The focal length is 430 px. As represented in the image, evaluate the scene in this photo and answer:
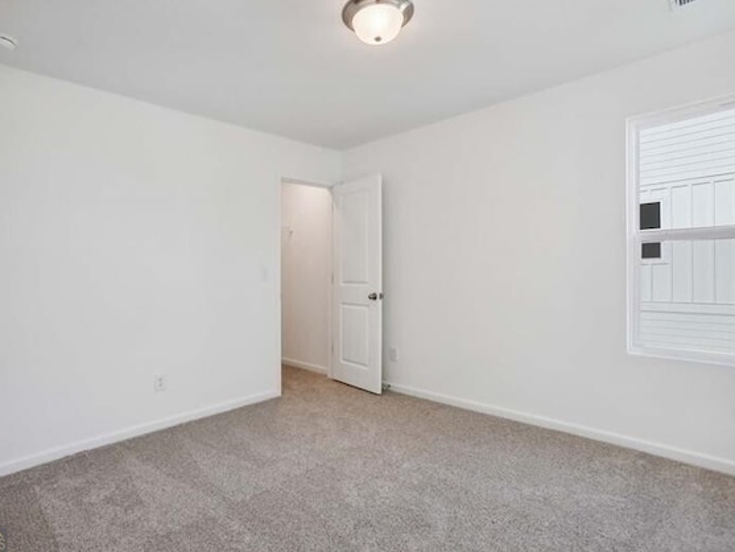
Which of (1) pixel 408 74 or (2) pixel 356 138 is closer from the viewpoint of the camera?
(1) pixel 408 74

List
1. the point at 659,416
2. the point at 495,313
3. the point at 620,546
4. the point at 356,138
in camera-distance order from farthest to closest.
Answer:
1. the point at 356,138
2. the point at 495,313
3. the point at 659,416
4. the point at 620,546

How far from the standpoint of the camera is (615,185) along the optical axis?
2.83 metres

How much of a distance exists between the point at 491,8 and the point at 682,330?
214 centimetres

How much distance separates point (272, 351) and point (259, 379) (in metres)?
0.27

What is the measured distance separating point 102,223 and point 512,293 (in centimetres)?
295

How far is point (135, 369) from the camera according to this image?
2.99 metres

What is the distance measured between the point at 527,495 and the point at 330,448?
1.19 m

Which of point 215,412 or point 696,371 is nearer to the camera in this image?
point 696,371

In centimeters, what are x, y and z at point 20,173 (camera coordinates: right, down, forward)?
(-207, -61, 248)

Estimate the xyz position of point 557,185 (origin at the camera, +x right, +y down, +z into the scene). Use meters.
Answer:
(1.31, -0.63, 3.07)

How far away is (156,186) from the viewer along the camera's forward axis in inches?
122

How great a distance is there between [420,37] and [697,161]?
1793mm

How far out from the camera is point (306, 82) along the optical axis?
2826mm

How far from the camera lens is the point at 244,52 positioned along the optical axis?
241cm

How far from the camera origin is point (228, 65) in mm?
2551

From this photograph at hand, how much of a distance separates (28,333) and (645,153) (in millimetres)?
3953

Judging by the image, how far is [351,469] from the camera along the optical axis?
8.21 ft

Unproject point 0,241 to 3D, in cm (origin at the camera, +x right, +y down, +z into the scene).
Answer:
(-212, -20, 240)

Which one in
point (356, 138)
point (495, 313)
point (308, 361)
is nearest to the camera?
point (495, 313)

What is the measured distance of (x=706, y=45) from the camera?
2515 millimetres

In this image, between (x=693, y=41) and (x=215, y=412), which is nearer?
(x=693, y=41)

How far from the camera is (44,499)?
2.13 meters
